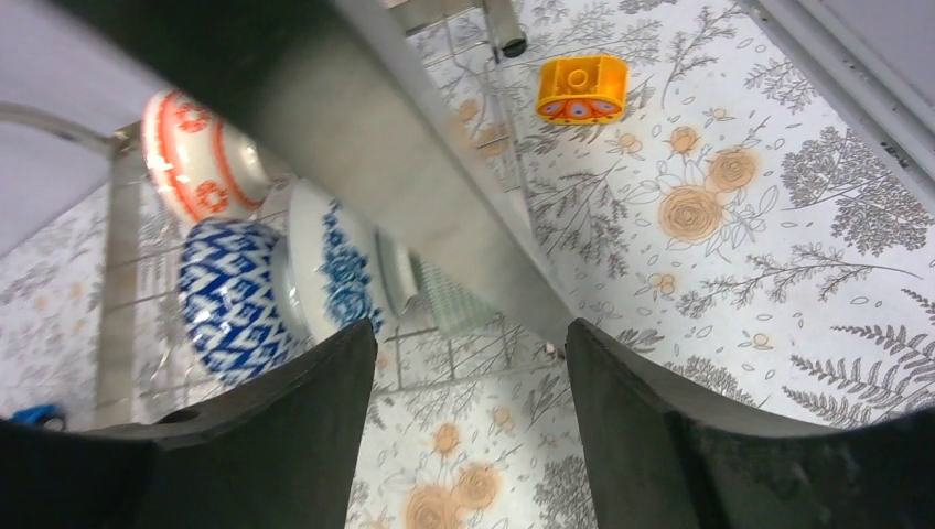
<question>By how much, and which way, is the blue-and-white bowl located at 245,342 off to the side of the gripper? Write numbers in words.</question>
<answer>thirteen centimetres left</answer>
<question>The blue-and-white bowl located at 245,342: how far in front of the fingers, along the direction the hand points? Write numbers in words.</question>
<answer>seven centimetres</answer>
